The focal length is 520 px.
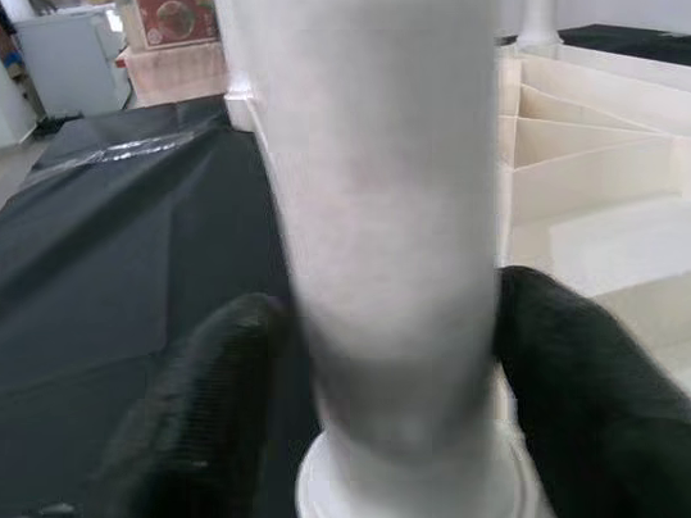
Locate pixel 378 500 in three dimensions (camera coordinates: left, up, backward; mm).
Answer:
(-6, -45, -99)

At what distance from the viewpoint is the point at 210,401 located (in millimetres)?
66

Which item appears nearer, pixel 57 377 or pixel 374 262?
pixel 374 262

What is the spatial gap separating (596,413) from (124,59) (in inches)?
57.40

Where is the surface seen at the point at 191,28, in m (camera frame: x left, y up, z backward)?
(0.381, 0.571, -1.314)

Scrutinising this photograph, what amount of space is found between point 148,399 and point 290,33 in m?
0.048

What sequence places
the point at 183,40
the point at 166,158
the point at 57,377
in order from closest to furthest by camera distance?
the point at 57,377, the point at 166,158, the point at 183,40

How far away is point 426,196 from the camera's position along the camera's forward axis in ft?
0.215

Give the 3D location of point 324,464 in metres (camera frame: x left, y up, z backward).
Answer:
(0.004, -0.044, -0.113)

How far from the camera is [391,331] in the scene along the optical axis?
79 mm

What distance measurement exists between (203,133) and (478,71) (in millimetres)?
490

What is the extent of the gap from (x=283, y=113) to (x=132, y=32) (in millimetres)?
1463

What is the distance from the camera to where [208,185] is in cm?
39.6

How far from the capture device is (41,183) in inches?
17.59

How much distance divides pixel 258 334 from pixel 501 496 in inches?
2.40

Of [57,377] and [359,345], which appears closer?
[359,345]

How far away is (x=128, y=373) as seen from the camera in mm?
221

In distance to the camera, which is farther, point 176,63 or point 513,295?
point 176,63

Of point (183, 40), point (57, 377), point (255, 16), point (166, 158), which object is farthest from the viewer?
point (183, 40)

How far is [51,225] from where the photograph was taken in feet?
1.198

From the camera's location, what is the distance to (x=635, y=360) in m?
0.065

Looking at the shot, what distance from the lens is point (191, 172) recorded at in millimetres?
423

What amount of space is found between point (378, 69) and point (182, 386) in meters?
0.046
